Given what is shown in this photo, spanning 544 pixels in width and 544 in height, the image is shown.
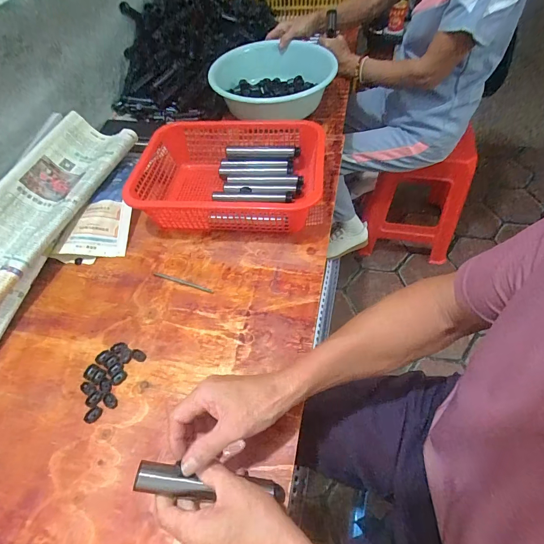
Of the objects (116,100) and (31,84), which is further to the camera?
(116,100)

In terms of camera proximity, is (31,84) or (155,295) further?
(31,84)

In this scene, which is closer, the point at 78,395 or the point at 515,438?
the point at 515,438

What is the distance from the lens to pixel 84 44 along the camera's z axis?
2.527 ft

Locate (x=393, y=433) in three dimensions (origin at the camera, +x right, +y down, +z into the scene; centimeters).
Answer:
(17.5, 23.3, 48.7)

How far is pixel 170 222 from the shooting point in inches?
24.14

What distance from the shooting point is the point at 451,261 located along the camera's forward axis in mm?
1359

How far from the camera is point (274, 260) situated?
0.570m

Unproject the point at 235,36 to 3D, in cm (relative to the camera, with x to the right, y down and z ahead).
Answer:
(-10.6, -68.0, 96.4)

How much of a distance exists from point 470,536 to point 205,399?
279mm

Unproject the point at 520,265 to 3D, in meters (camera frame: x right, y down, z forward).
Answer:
(0.219, -0.006, 0.299)

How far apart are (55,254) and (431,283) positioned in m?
0.599

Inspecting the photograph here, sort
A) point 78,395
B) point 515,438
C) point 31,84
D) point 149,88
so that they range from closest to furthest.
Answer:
point 515,438 < point 78,395 < point 31,84 < point 149,88

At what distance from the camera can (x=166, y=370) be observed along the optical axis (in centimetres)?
46.8

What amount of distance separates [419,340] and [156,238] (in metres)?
0.469

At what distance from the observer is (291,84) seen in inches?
35.24

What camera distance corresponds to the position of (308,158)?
692mm

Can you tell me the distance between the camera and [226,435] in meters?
0.324

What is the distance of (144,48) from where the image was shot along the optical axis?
886 millimetres

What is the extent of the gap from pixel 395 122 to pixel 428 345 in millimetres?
771

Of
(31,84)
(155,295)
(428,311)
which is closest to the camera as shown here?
(428,311)

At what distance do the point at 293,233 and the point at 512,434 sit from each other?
0.419 metres

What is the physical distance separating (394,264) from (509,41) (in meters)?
0.760
